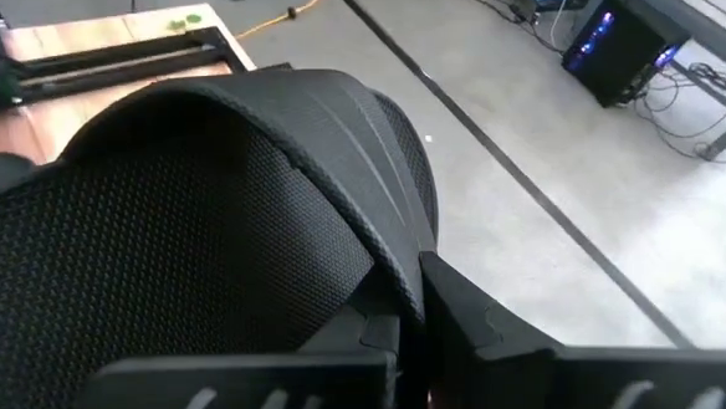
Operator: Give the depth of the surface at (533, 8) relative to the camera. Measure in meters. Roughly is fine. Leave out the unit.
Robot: 2.81
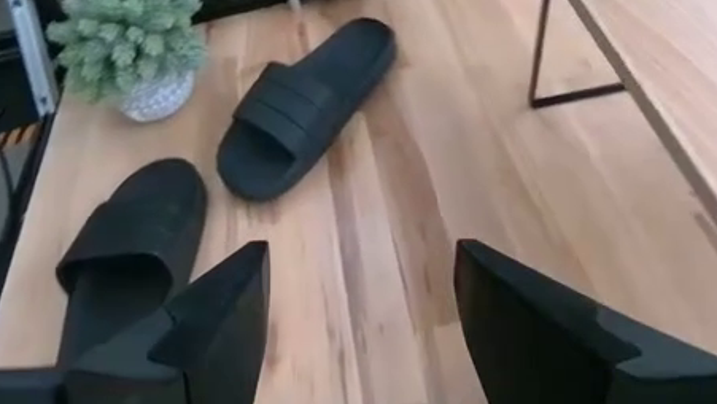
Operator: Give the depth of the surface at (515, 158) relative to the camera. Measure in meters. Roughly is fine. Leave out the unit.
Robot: 0.46
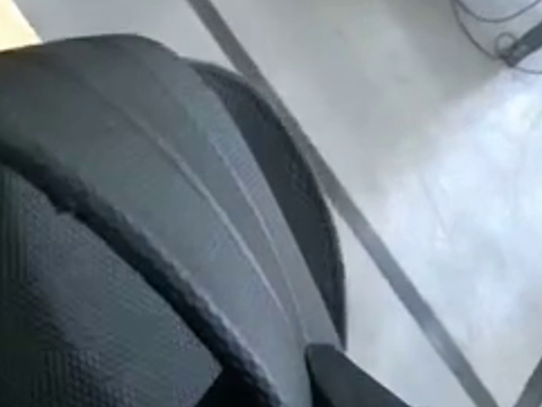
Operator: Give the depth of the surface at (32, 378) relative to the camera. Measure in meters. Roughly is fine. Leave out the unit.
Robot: 0.12
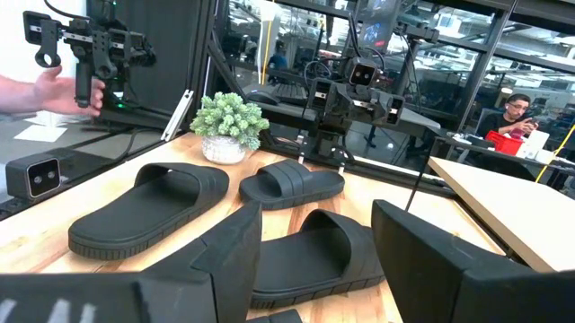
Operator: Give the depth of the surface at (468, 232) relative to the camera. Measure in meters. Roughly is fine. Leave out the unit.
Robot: 0.59
